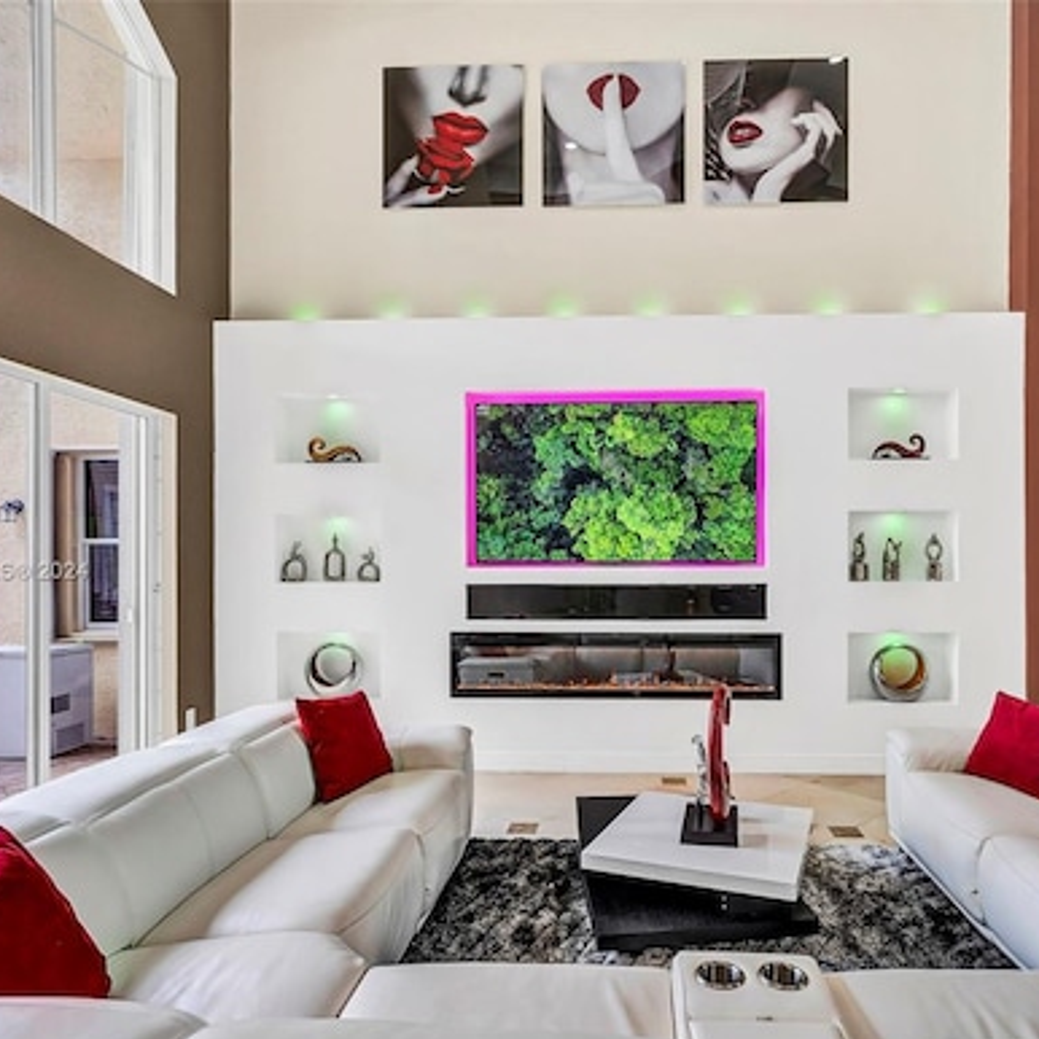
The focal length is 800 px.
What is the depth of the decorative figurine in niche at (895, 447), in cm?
501.6
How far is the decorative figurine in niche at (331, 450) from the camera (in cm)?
512.5
